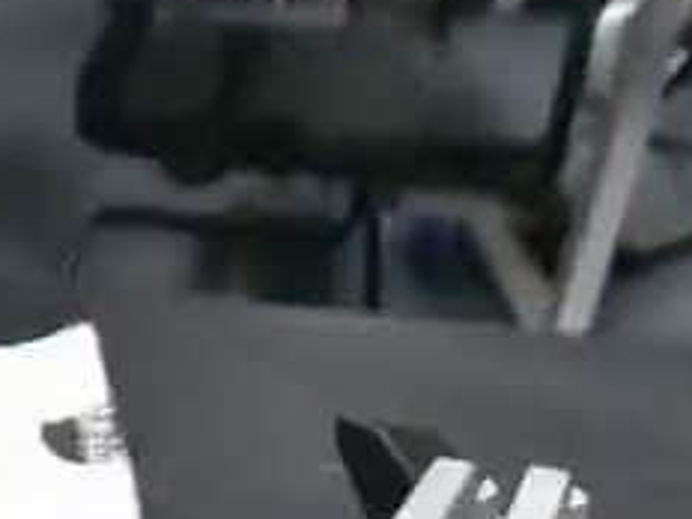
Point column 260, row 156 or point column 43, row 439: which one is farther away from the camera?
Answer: point column 260, row 156
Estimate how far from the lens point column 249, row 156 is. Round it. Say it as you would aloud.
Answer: five feet
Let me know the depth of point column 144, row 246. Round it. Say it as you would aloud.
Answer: seven feet
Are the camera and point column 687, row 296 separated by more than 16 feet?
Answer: no
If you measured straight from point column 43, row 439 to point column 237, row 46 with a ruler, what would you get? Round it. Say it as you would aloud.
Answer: three feet
